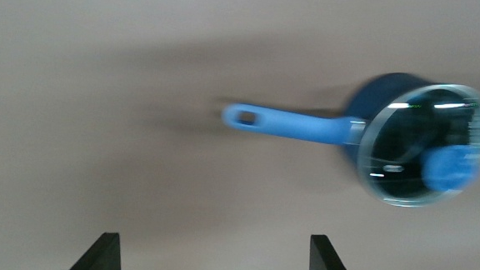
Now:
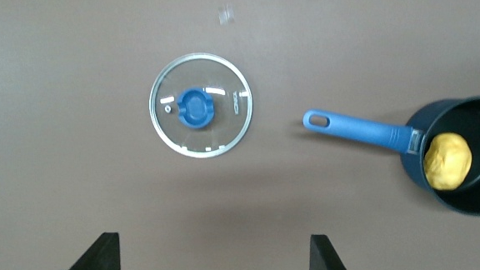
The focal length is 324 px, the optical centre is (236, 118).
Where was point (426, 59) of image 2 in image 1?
[377, 27]
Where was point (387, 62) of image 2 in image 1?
[333, 28]
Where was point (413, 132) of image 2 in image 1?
[353, 122]
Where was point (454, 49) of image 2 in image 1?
[409, 15]
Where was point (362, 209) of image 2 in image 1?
[291, 189]
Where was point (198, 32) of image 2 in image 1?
out of view
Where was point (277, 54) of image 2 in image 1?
[197, 15]
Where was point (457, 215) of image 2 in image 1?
hidden
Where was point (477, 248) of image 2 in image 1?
[394, 214]
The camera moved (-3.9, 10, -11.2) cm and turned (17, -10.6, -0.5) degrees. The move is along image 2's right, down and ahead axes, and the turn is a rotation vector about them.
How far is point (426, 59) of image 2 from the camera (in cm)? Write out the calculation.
Match in image 1: (377, 27)
Lens distortion: small
Without the rotation = (377, 27) rotated by (-17, 10.6, 0.5) degrees = (449, 123)
Shift in y = 123 − 59 = 64 px
Pixels from centre = 123 − 118 = 5 px
Depth = (focal length × move down − pixels from centre × move ahead) ÷ shift = (324 × 10 − 5 × (-11.2)) ÷ 64 = (3240 − (-56)) ÷ 64 = 3296 ÷ 64 = 51.5 cm
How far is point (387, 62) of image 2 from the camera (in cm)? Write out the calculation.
Match in image 1: (333, 28)
Lens distortion: small
Without the rotation = (333, 28) rotated by (-17, 10.6, 0.5) degrees = (399, 125)
Shift in y = 125 − 62 = 63 px
Pixels from centre = 125 − 118 = 7 px
Depth = (focal length × move down − pixels from centre × move ahead) ÷ shift = (324 × 10 − 7 × (-11.2)) ÷ 63 = (3240 − (-78.4)) ÷ 63 = 3318.4 ÷ 63 = 52.7 cm
